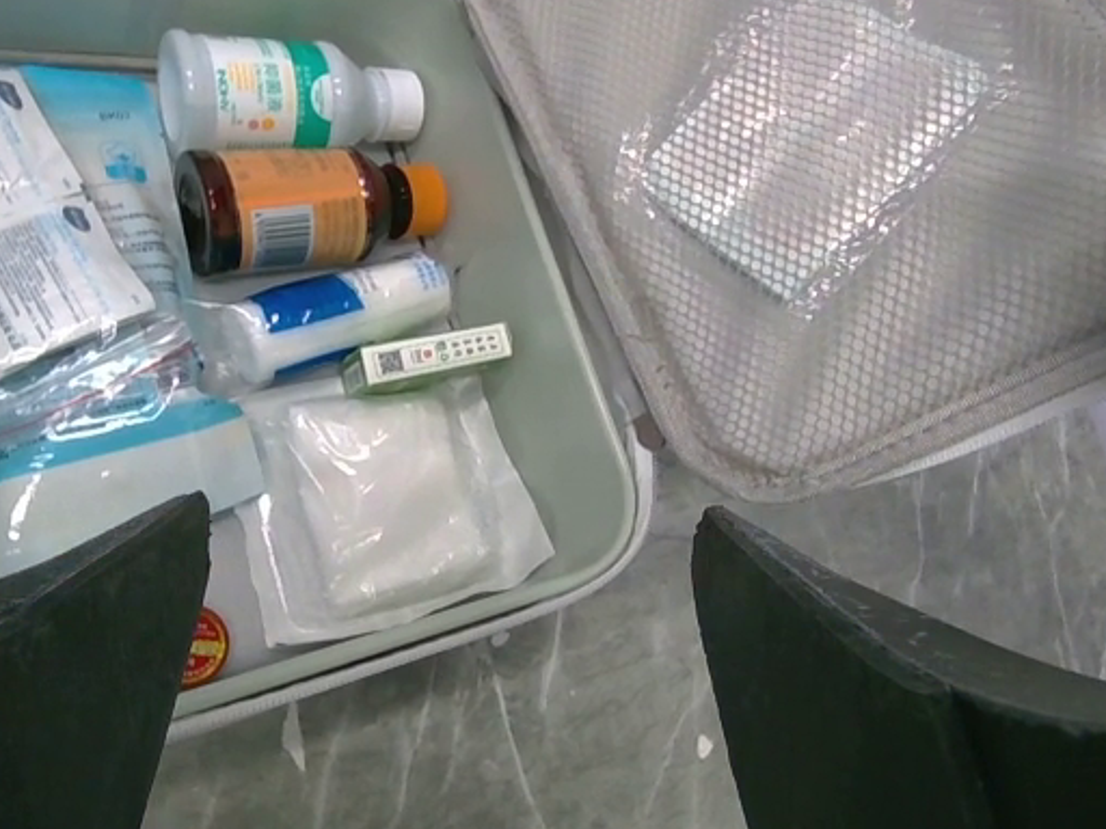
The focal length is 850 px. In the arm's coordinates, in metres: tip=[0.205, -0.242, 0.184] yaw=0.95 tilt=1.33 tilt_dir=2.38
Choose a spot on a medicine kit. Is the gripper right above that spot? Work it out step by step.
Medicine kit: pixel (815, 201)
Spot straight below the gripper: (229, 644)
Offset right in the picture ≈ 0.126 m
Offset up in the picture ≈ 0.126 m
Picture right, in the arm's axes = (cos(yaw), sin(yaw)) = (cos(0.95), sin(0.95)) = (0.582, 0.813)
Picture up, in the arm's axes = (-sin(yaw), cos(yaw)) = (-0.813, 0.582)
Move = offset right · picture right + offset up · picture up = 0.126 · (0.582, 0.813) + 0.126 · (-0.813, 0.582) = (-0.029, 0.176) m
Goal = tip + move = (0.205, -0.242) + (-0.029, 0.176) = (0.176, -0.066) m
Length of the move = √((-0.029)² + 0.176²) = 0.178 m
Lined up (within 0.02 m)? 0.178 ≥ 0.02, so no
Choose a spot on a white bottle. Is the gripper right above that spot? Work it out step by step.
White bottle: pixel (234, 93)
Spot straight below the gripper: (229, 644)
Offset right in the picture ≈ -0.035 m
Offset up in the picture ≈ 0.184 m
Picture right, in the arm's axes = (cos(yaw), sin(yaw)) = (cos(0.95), sin(0.95)) = (0.582, 0.813)
Picture up, in the arm's axes = (-sin(yaw), cos(yaw)) = (-0.813, 0.582)
Move = offset right · picture right + offset up · picture up = -0.035 · (0.582, 0.813) + 0.184 · (-0.813, 0.582) = (-0.170, 0.079) m
Goal = tip + move = (0.205, -0.242) + (-0.170, 0.079) = (0.035, -0.163) m
Length of the move = √((-0.170)² + 0.079²) = 0.187 m
Lined up (within 0.02 m)? 0.187 ≥ 0.02, so no
